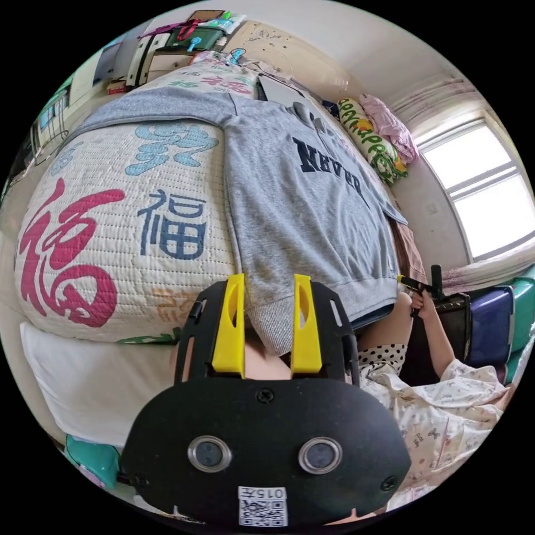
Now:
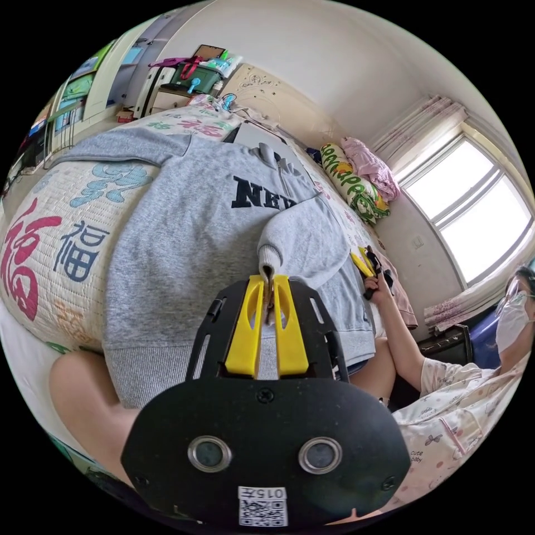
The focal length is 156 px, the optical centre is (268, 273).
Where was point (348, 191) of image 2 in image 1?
[369, 150]
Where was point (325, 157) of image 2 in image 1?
[343, 112]
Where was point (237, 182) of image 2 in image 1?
[296, 144]
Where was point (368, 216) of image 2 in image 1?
[386, 175]
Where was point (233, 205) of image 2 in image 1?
[303, 170]
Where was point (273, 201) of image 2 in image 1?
[325, 164]
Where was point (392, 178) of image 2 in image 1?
[412, 142]
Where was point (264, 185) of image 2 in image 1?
[316, 147]
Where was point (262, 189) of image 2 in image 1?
[316, 151]
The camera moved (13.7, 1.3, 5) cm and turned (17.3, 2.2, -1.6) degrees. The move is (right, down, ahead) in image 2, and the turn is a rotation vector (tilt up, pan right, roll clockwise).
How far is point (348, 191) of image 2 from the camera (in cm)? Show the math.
Match in image 1: (369, 150)
Lens distortion: too large to triangulate
Depth by eye ≈ 112.8 cm
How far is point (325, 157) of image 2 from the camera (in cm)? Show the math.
Match in image 1: (343, 112)
Lens distortion: too large to triangulate
Depth by eye ≈ 139.8 cm
